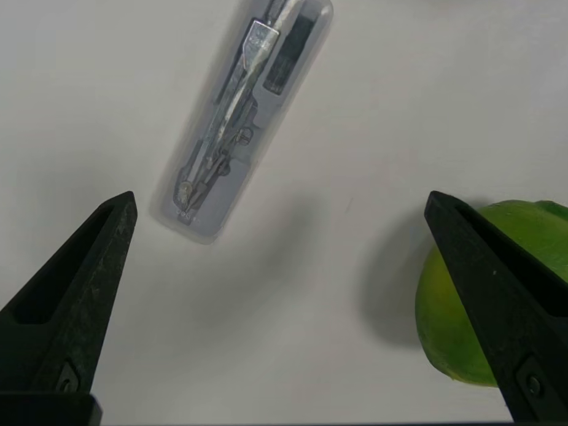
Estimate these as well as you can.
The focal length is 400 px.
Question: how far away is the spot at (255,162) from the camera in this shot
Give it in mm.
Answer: 205 mm

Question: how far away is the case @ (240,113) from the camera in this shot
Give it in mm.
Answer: 199 mm

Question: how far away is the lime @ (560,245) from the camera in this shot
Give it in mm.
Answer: 154 mm

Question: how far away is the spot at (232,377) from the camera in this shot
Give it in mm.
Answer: 242 mm

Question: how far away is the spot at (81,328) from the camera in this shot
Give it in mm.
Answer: 79 mm

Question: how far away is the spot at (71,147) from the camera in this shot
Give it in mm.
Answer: 210 mm

